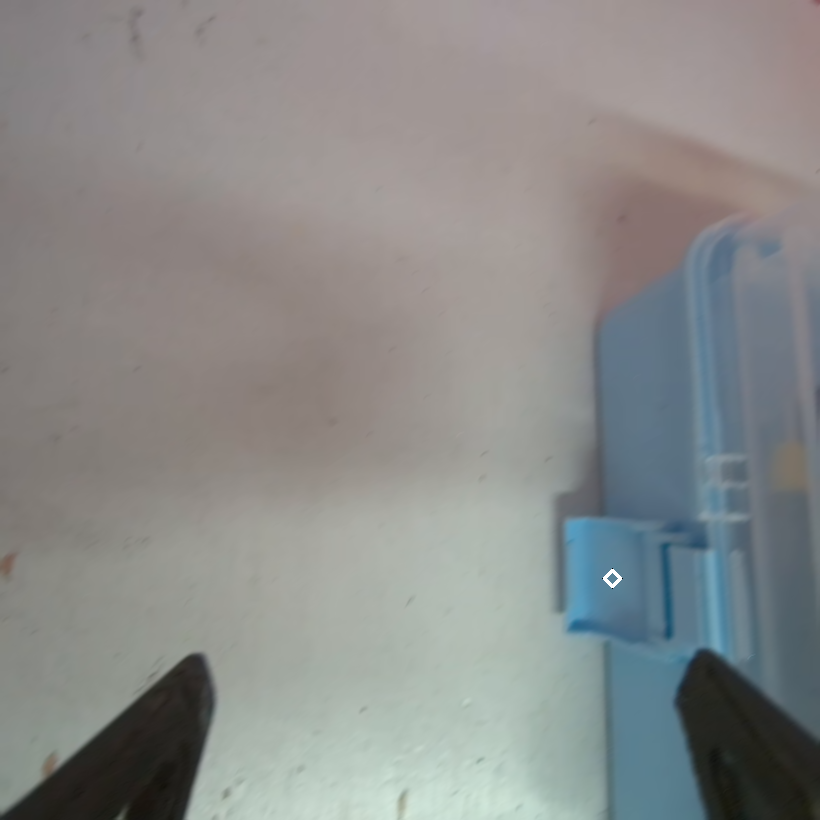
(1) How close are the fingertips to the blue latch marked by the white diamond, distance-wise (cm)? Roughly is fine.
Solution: About 13 centimetres.
